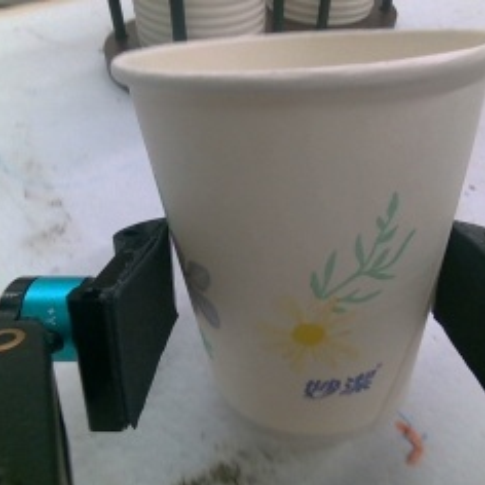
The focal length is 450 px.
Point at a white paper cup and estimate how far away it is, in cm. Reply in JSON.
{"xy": [313, 237], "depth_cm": 6.6}
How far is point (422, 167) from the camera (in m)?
0.064
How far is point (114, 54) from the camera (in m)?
0.250
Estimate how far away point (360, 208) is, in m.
0.064
